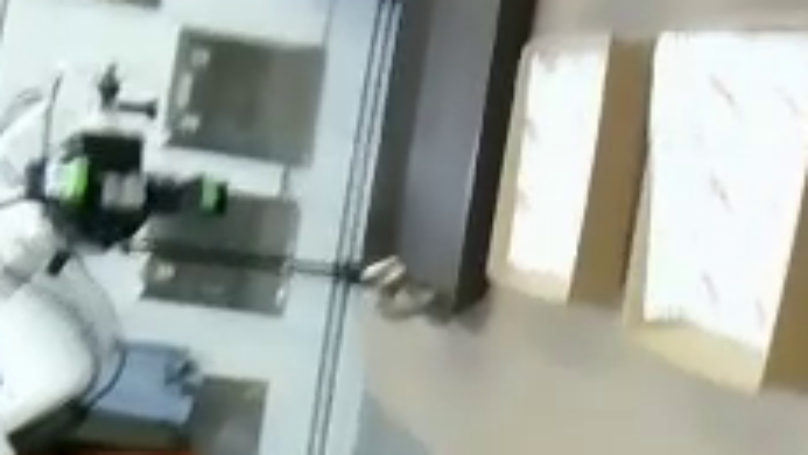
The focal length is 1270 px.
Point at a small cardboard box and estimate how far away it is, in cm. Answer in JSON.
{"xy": [578, 106], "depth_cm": 69.1}
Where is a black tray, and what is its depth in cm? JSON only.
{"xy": [470, 99], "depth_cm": 91.0}
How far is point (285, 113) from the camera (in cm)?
413.4
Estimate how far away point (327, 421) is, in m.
4.291
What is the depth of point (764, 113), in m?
0.500
